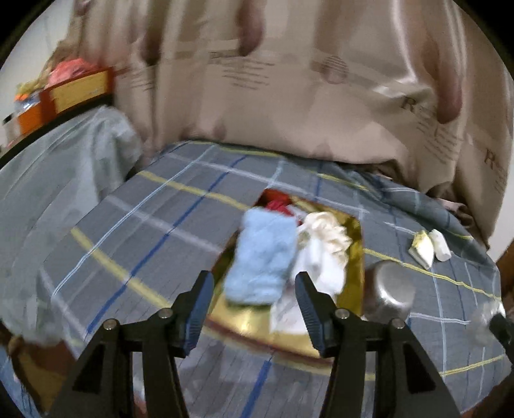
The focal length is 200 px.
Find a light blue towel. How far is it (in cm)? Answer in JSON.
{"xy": [263, 257], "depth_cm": 20.8}
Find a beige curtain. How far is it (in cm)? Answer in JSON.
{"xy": [289, 96], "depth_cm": 38.3}
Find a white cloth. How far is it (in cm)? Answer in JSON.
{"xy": [318, 267], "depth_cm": 19.6}
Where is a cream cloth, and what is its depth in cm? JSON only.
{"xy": [327, 231], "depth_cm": 27.3}
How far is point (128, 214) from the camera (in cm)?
32.2
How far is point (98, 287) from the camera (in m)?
0.207
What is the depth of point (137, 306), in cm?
20.6
